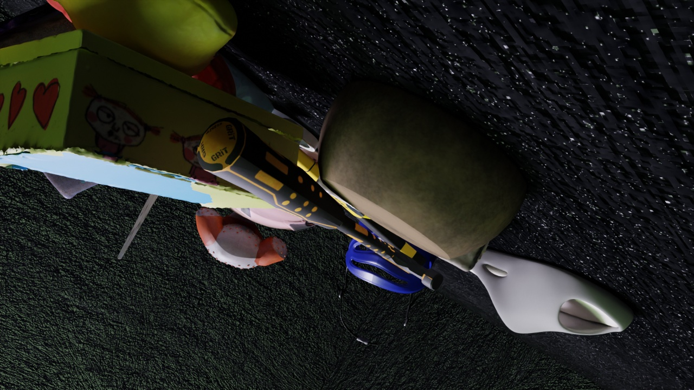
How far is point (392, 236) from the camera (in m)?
0.486
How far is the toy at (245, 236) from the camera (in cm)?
86.9
